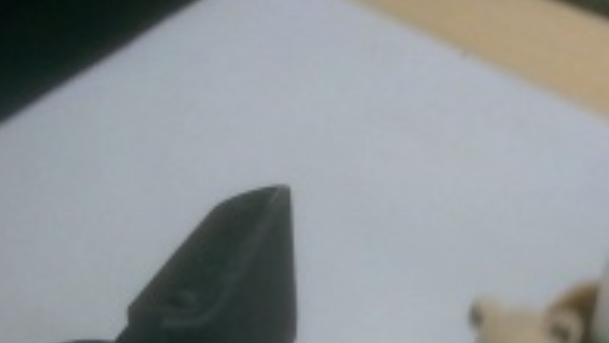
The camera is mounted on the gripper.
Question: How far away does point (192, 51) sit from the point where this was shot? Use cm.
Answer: approx. 46.7 cm

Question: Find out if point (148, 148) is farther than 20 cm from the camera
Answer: yes

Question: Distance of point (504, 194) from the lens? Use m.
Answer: approx. 0.324 m

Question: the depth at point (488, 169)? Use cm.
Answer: approx. 33.8 cm

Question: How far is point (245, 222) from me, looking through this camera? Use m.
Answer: approx. 0.088 m

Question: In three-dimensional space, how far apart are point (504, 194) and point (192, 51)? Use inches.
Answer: approx. 9.4 in

